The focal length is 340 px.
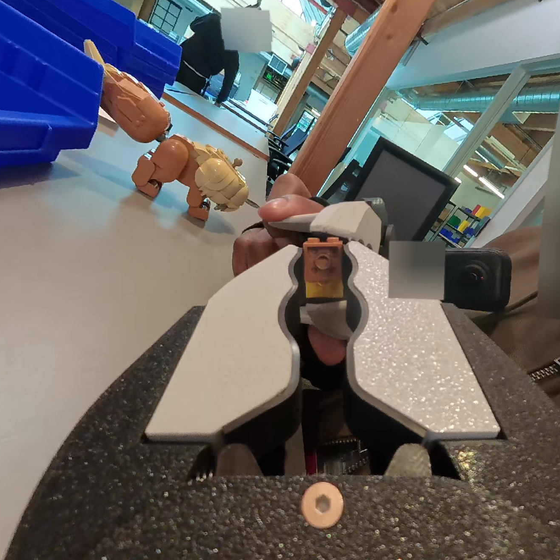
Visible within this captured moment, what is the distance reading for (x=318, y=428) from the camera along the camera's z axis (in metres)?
0.239

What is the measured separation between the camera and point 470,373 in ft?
0.229

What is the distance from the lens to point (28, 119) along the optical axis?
0.276 metres

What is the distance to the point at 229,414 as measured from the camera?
0.226ft

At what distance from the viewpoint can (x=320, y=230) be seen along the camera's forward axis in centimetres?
14.3

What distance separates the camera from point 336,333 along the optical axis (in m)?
0.159

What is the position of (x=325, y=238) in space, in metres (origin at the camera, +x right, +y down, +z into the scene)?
(0.021, -0.018, 0.144)

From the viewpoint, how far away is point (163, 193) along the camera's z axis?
446mm

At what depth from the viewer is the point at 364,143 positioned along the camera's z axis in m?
4.697

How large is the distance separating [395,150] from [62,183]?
77.8 centimetres

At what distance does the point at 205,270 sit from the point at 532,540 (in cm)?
31.4

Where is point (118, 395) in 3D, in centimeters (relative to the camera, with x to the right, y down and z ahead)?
(-3.2, 2.4, 7.6)

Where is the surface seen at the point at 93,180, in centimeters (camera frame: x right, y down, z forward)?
(-18.6, -10.4, 37.9)

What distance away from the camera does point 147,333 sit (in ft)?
0.753

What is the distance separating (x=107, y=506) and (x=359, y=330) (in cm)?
5.8

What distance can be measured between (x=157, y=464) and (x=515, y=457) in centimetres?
6.2
